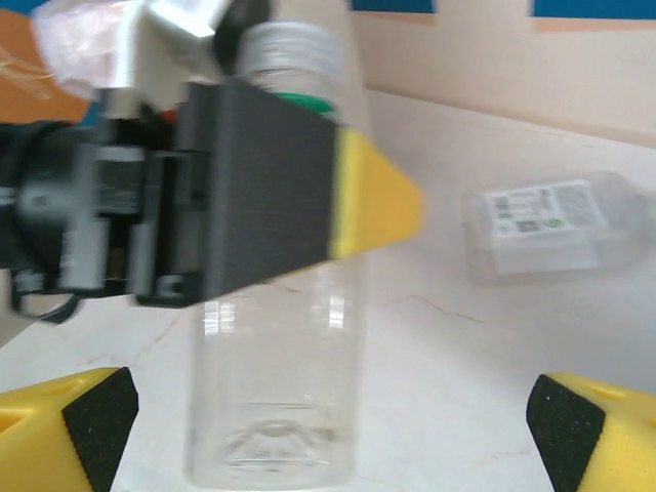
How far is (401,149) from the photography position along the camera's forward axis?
558 millimetres

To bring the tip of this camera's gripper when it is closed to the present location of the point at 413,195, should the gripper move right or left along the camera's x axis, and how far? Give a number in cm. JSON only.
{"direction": "right", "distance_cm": 2.9}

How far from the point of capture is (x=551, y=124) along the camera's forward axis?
1.623 ft

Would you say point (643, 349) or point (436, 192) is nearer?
point (643, 349)

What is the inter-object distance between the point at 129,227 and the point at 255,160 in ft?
0.133

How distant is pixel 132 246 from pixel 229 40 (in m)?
0.085

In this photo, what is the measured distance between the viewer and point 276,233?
0.114 m

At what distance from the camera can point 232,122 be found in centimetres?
11.1

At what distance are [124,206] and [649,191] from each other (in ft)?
1.542

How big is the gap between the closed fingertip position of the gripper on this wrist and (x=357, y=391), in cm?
27.4

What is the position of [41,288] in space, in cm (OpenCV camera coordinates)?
(-9.9, 1.5, 13.8)

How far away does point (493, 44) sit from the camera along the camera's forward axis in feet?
1.594

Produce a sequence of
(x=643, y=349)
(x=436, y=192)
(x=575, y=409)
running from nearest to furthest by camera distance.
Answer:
(x=575, y=409)
(x=643, y=349)
(x=436, y=192)

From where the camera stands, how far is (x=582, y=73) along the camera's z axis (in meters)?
0.433

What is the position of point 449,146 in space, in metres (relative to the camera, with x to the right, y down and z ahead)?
(0.163, -0.132, 0.531)

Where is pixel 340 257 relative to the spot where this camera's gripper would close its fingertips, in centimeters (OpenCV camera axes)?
(0.3, -3.0, 2.2)

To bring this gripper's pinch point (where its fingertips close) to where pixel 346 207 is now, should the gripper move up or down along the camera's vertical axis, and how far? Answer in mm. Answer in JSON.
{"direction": "up", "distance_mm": 45}

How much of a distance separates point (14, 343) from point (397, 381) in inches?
20.38

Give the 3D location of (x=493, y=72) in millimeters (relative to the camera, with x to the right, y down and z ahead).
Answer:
(213, -221, 509)

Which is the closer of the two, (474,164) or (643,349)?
(643,349)

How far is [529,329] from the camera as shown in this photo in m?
0.339

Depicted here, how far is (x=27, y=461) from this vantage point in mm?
63

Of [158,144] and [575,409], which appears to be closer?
[575,409]

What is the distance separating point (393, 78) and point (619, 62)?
320mm

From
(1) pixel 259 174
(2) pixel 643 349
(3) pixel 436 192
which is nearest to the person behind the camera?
(1) pixel 259 174

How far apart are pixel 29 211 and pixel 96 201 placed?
41mm

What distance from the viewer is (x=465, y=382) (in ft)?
1.073
